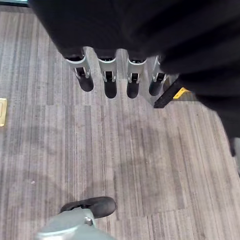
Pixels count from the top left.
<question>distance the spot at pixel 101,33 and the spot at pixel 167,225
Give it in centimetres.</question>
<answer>Roughly 69.5 centimetres</answer>
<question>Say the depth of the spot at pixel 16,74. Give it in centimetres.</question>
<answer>Roughly 63.3 centimetres</answer>
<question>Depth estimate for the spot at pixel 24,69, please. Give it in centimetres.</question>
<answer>Roughly 64.5 centimetres</answer>
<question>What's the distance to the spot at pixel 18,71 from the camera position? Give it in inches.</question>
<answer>Roughly 25.1 inches</answer>
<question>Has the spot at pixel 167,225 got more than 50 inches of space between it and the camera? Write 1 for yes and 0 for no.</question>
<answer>0</answer>
